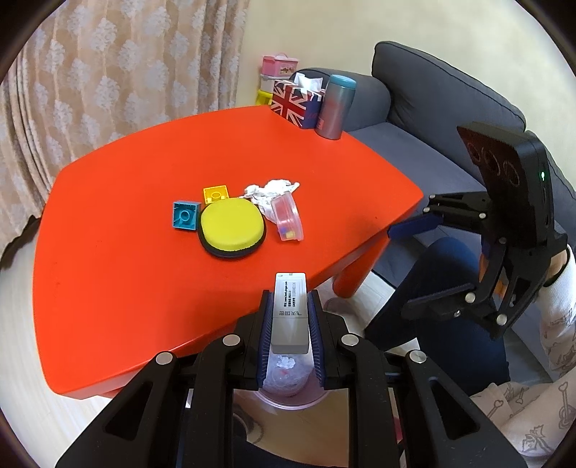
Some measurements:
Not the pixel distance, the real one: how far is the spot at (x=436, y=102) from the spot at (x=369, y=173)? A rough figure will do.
around 0.70 metres
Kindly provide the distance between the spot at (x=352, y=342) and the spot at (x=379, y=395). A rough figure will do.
around 0.03 metres
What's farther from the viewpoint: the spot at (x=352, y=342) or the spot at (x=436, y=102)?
the spot at (x=436, y=102)
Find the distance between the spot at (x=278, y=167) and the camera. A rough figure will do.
around 0.37 metres
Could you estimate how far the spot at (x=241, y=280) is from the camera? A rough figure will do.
around 0.23 metres
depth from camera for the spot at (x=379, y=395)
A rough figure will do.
around 0.05 metres
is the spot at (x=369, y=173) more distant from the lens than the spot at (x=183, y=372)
yep
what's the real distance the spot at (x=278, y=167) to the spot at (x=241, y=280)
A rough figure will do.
around 0.23 metres
